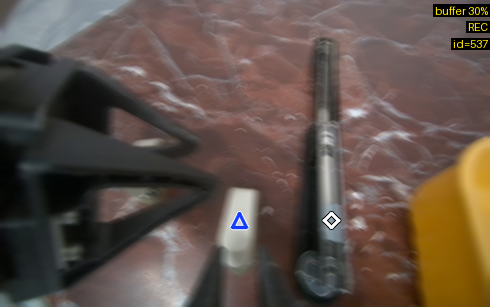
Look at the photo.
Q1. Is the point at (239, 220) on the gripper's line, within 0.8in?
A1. Yes

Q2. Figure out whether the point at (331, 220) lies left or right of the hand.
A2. Right

